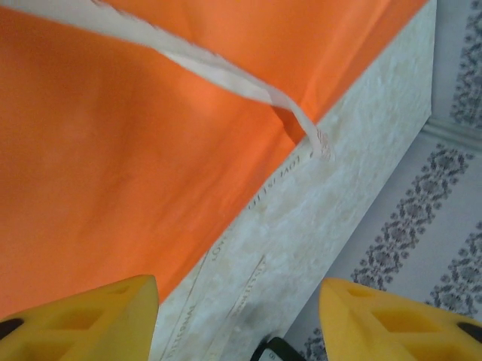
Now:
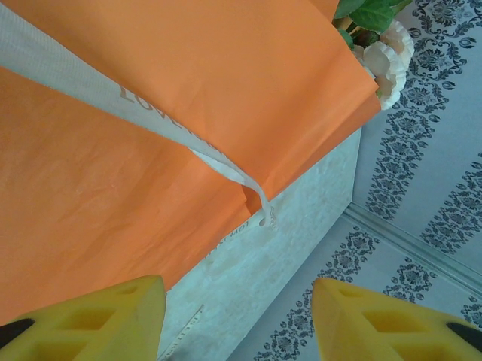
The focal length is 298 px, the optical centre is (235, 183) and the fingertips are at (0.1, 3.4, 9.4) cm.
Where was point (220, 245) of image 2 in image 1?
[270, 188]
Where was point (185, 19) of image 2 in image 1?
out of view
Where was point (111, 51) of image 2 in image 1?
out of view
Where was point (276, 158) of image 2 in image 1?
[312, 58]
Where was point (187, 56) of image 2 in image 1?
out of view
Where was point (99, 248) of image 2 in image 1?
[103, 210]
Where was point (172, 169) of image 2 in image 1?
[160, 93]
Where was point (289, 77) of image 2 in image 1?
out of view
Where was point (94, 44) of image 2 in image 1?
out of view
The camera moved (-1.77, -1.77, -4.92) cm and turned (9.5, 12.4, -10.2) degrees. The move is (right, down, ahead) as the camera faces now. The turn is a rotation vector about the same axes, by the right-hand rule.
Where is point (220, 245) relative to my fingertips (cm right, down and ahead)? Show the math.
Match in image 1: (270, 188)
Lens distortion: small
Without the rotation = (270, 188) rotated by (-9.5, -12.4, 10.2) degrees = (200, 238)
Parallax in x = 200 − 220 = -20 px
Pixels from centre = 200 − 235 = -35 px
Depth = (focal length × move right − pixels from centre × move ahead) ÷ parallax = (298 × (-1.77) − (-35) × (-4.92)) ÷ (-20) = (-527.46 − 172.2) ÷ (-20) = -699.66 ÷ (-20) = 35.0 cm
Right of the camera = (x − centre x) × depth ÷ focal length = (220 − 235) × 35.0 ÷ 298 = -1.8 cm
Down from the camera = (y − centre y) × depth ÷ focal length = (245 − 183) × 35.0 ÷ 298 = 7.3 cm
From the fingertips = (right, down, depth) − fingertips = (-1.8, 7.3, 35.0) − (0.1, 3.4, 9.4) = (-1.9, 3.9, 25.6) cm
If I closed now, would that point be between the fingertips? no
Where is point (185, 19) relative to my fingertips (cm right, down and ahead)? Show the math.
Match in image 1: out of view, so can't triangulate
Depth ≈ 14.1 cm
Right of the camera = (x − centre x) × depth ÷ focal length = (185 − 235) × 14.1 ÷ 298 = -2.4 cm
Down from the camera = (y − centre y) × depth ÷ focal length = (19 − 183) × 14.1 ÷ 298 = -7.8 cm
From the fingertips = (right, down, depth) − fingertips = (-2.4, -7.8, 14.1) − (0.1, 3.4, 9.4) = (-2.5, -11.2, 4.7) cm
If I closed now, would that point be between the fingertips? no
